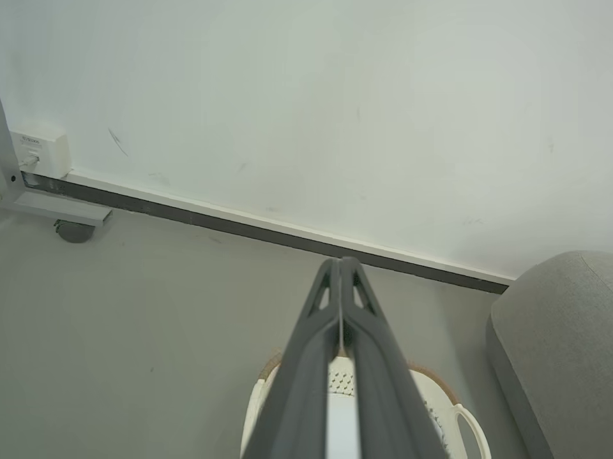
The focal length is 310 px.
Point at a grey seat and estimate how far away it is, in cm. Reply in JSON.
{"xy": [595, 330], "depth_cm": 46.8}
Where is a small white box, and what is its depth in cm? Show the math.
Pixel: (39, 141)
Endpoints: (36, 123), (45, 175)
Span in pixels = sqrt((45 - 36)^2 + (175 - 123)^2) = 53 px
Physical span ≈ 10.3 cm
Distance = focal length * physical span / span in pixels = 310 * 10.3 / 53 = 60.2 cm
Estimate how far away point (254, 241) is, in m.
0.800
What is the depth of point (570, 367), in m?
0.482
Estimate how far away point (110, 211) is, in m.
0.613
